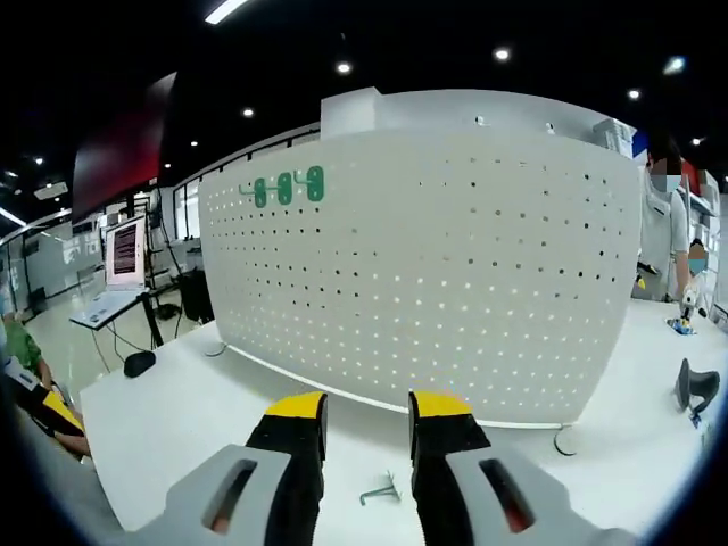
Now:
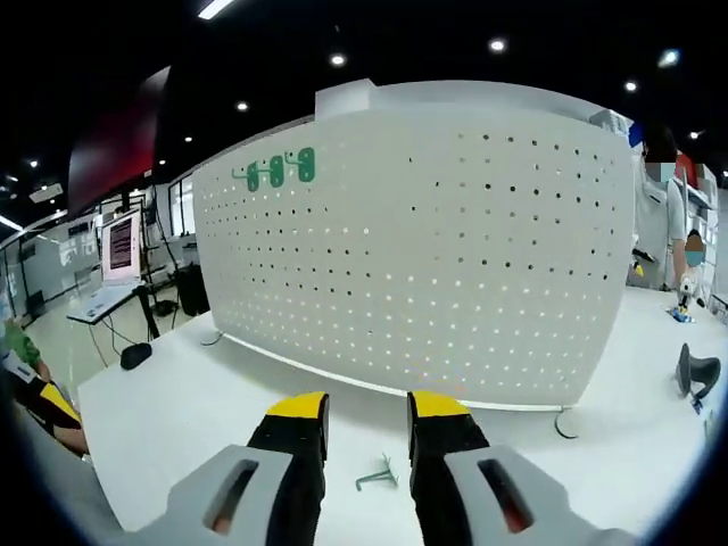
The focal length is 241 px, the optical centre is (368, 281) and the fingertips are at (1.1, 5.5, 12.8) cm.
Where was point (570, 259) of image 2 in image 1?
[575, 285]
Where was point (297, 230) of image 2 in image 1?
[305, 249]
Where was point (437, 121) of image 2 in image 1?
[446, 144]
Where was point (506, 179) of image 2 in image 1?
[515, 204]
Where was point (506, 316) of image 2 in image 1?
[511, 340]
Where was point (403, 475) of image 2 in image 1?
[405, 490]
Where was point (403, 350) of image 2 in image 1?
[408, 370]
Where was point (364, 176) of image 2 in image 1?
[373, 199]
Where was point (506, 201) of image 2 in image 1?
[515, 227]
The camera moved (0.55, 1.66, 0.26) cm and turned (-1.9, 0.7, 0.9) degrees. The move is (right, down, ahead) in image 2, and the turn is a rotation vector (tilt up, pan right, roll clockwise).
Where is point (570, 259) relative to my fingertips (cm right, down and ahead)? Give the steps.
In image 1: (575, 285)
Lens distortion: too large to triangulate
Estimated depth ≈ 18.2 cm
Right of the camera ≈ 20.9 cm
Down from the camera ≈ -2.2 cm
From the fingertips = (right, down, depth) - fingertips = (20.9, -2.2, 18.2) - (1.1, 5.5, 12.8) = (19.8, -7.7, 5.4) cm
Would the fingertips close on that exact spot? no
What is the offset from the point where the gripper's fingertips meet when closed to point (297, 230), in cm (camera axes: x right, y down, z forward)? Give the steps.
In image 1: (305, 249)
Lens distortion: too large to triangulate
Estimated depth ≈ 29.9 cm
Right of the camera ≈ -9.2 cm
Down from the camera ≈ -6.7 cm
From the fingertips = (right, down, depth) - fingertips = (-9.2, -6.7, 29.9) - (1.1, 5.5, 12.8) = (-10.3, -12.2, 17.1) cm
Would the fingertips close on that exact spot? no
